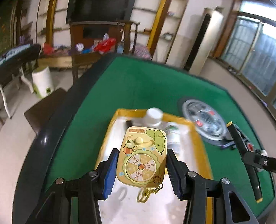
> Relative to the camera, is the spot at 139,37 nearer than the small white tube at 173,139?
no
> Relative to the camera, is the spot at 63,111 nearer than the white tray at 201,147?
no
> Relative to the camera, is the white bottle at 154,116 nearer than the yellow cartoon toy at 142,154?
no
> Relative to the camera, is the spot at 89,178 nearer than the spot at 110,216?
yes
